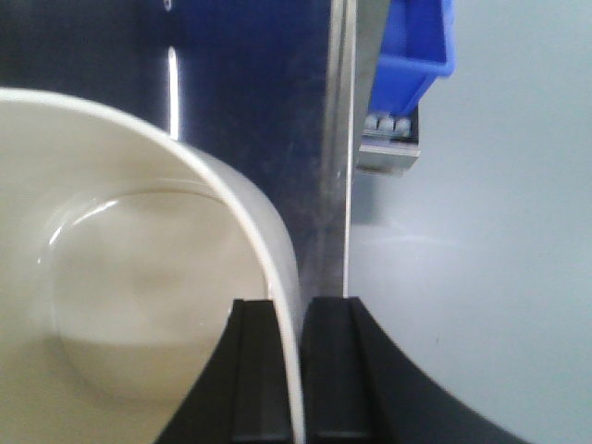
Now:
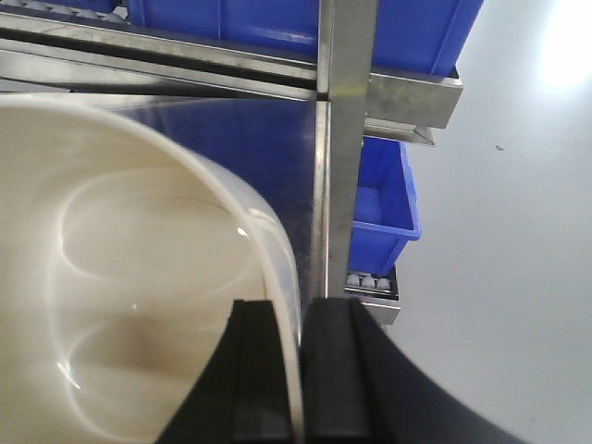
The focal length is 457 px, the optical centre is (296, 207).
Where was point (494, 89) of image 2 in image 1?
out of view
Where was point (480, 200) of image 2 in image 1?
[522, 14]
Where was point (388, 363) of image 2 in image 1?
on the gripper
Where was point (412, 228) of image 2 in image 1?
[444, 60]
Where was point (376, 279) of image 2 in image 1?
[396, 120]
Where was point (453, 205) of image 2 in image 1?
[490, 22]
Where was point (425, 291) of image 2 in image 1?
[446, 126]
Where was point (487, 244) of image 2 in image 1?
[521, 70]
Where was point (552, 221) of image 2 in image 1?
out of view
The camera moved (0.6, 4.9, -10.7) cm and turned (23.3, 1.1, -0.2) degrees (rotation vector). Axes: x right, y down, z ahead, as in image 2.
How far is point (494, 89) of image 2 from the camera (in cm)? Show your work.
Match in image 1: out of view, so can't triangulate
Depth by eye ≈ 229.3 cm
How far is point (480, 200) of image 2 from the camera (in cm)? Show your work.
Match in image 1: (522, 14)
Lens distortion: small
Without the rotation = (522, 14) rotated by (-23.3, -1.1, 0.2) degrees = (494, 212)
Disparity in x = 494 - 480 = 14 px
Pixels from centre = 494 - 296 = 198 px
Depth = (focal length * move right - pixels from centre * move ahead) / disparity = (457 * 0.6 - 198 * (-10.7)) / 14 = (274.2 - (-2118.6)) / 14 = 2392.8 / 14 = 170.9 cm
